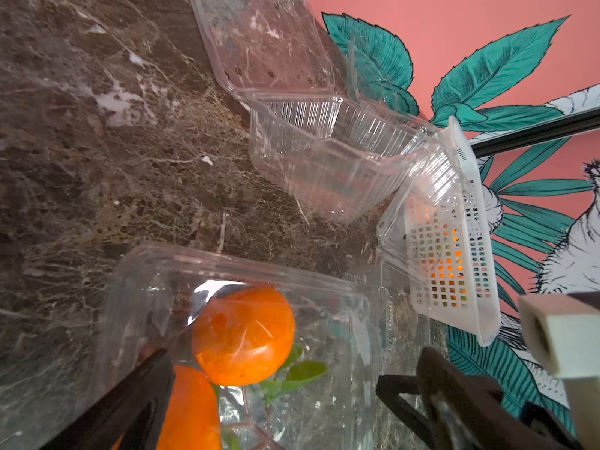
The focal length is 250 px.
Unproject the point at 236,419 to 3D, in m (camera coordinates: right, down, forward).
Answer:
(-0.047, 0.133, 0.187)

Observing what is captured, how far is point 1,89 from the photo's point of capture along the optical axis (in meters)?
0.116

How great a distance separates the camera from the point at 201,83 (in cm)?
19.9

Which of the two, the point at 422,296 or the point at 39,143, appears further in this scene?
the point at 422,296

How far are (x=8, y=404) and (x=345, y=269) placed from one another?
28.5 cm

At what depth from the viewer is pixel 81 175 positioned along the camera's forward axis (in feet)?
0.446

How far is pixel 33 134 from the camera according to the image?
0.123 m

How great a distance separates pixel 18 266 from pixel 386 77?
22.20 inches

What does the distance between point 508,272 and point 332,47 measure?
24.68 inches

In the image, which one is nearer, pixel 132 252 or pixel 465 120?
pixel 132 252

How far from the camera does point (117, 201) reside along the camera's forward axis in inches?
5.81

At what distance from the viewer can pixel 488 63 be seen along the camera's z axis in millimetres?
463

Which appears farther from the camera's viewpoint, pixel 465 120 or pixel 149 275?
pixel 465 120

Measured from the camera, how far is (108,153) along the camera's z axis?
147 mm

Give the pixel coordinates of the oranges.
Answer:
(243, 334)

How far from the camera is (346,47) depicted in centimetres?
40.4

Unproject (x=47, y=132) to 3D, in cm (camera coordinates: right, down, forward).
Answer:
(-13.3, -4.5, 12.7)

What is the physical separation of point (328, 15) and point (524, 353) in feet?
2.469
